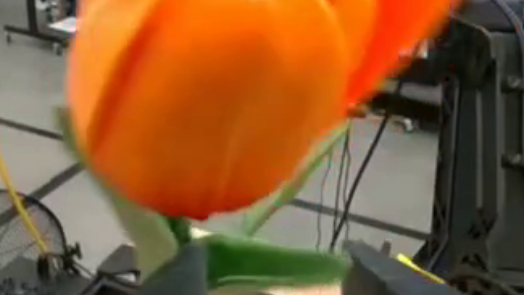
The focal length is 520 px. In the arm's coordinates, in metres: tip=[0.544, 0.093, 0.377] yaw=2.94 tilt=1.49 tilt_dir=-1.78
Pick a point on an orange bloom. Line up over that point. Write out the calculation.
Orange bloom: pixel (250, 49)
Spot straight below the gripper: (270, 257)
Offset right in the picture ≈ -0.009 m
Offset up in the picture ≈ -0.005 m, after correcting for the viewing angle (in raw pixels, the point is above the landing spot)
Picture right, in the arm's axes = (cos(yaw), sin(yaw)) = (cos(2.94), sin(2.94)) = (-0.980, 0.200)
Picture up, in the arm's axes = (-sin(yaw), cos(yaw)) = (-0.200, -0.980)
Move = offset right · picture right + offset up · picture up = -0.009 · (-0.980, 0.200) + (-0.005) · (-0.200, -0.980) = (0.010, 0.003) m
Target = tip + move = (0.544, 0.093) + (0.010, 0.003) = (0.554, 0.096) m
Distance to move = √(0.010² + 0.003²) = 0.010 m
Lined up to begin with (within 0.02 m)? 0.010 < 0.02, so yes
